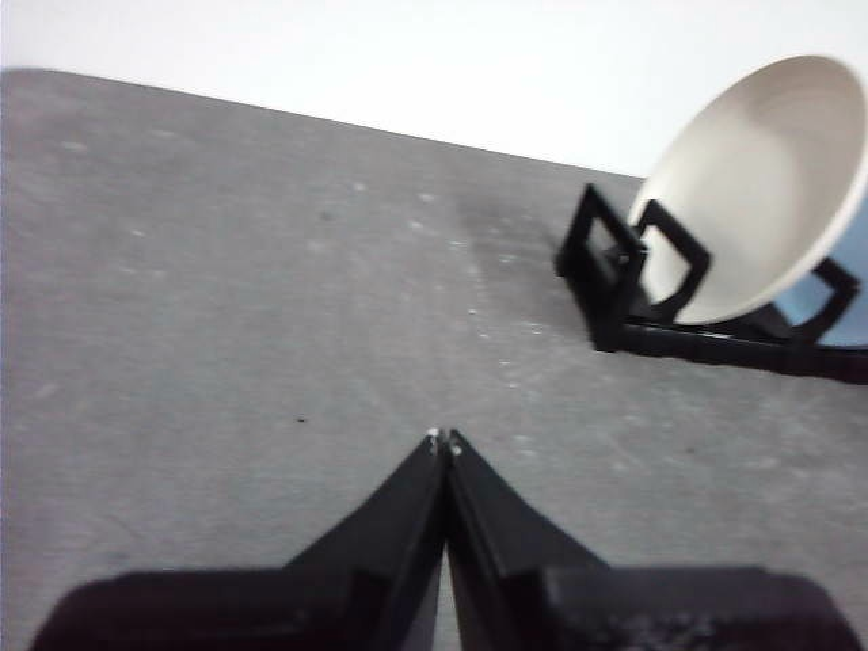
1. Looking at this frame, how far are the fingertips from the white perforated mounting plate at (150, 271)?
No white perforated mounting plate in view, so I can't say.
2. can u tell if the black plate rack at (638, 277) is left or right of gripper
Right.
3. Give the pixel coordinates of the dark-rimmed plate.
There isn't a dark-rimmed plate in this view.
